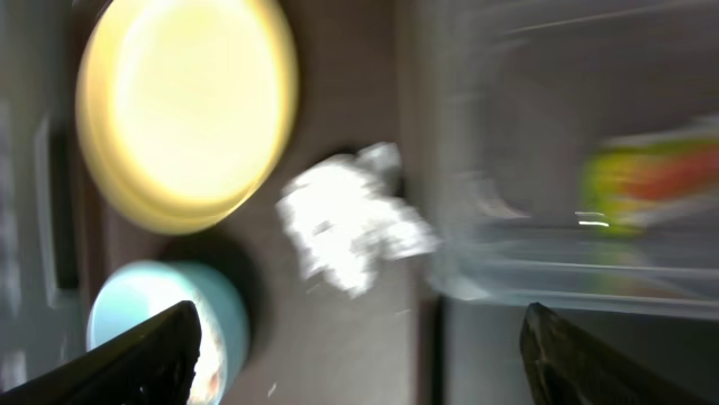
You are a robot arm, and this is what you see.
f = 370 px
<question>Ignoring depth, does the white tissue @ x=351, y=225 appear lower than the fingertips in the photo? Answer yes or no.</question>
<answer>no</answer>
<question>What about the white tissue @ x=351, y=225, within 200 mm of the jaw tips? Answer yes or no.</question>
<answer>yes</answer>
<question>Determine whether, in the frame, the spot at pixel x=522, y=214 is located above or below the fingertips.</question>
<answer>above</answer>
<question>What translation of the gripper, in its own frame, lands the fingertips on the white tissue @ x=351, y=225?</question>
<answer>4 mm left; 32 mm down; 119 mm forward</answer>
